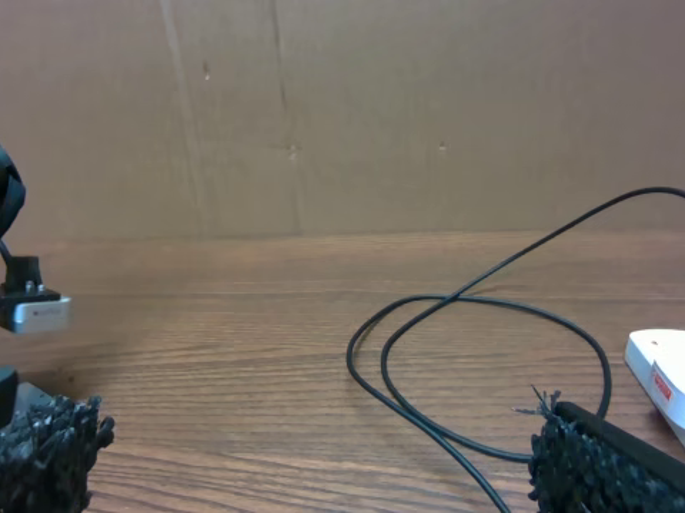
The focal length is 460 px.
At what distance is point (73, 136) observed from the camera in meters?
0.63

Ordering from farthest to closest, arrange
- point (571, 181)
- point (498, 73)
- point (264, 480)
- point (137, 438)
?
point (571, 181), point (498, 73), point (137, 438), point (264, 480)

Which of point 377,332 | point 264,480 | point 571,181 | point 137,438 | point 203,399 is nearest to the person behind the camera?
point 264,480

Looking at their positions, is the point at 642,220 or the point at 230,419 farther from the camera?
the point at 642,220

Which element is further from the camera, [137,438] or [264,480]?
[137,438]

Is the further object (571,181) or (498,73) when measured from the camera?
(571,181)

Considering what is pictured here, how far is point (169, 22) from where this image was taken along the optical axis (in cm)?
55.2

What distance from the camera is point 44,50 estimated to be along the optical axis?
0.58 m

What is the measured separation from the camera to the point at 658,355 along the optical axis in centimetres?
31.7

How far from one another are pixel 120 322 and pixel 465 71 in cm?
47.5

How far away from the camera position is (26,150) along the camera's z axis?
648mm

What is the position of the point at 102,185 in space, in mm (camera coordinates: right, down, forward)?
(-352, -104, 660)

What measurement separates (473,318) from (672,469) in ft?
1.24

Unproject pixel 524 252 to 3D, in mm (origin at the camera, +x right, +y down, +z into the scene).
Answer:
(203, -4, 526)

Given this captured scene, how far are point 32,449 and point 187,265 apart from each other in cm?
53.6

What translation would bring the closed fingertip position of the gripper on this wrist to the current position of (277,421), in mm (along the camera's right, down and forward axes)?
(-43, 86, 242)

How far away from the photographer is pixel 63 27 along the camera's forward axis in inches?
22.38

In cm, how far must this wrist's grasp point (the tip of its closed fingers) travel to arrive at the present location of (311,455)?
23.5

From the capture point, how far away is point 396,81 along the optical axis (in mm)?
553

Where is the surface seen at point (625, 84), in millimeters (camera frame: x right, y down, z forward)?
(317, -193, 528)

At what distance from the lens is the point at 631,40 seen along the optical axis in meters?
0.51

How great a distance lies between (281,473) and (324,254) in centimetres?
32.3

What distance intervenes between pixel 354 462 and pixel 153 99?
20.41 inches

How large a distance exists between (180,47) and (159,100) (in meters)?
0.07

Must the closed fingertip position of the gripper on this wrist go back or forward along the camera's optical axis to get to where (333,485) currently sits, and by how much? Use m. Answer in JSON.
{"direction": "forward", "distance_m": 0.191}

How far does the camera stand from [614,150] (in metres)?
0.56

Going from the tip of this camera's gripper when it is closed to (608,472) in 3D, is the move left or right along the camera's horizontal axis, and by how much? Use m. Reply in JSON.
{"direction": "right", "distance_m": 0.047}
